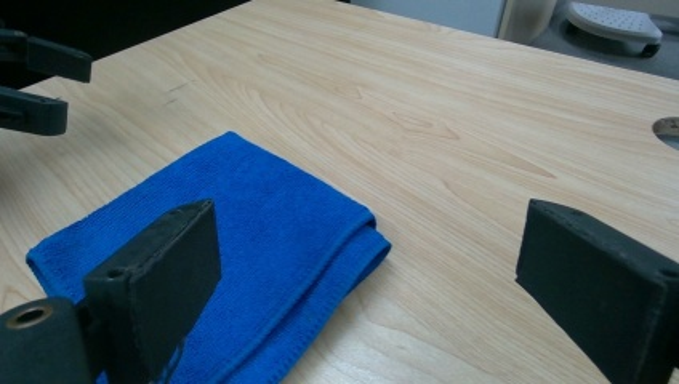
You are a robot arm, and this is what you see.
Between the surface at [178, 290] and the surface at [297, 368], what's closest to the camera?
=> surface at [178, 290]
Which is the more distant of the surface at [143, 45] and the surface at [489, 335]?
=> surface at [143, 45]
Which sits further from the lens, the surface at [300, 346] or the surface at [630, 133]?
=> surface at [630, 133]
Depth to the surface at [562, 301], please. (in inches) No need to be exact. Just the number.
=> 3
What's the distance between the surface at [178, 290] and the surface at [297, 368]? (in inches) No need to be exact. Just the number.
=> 4
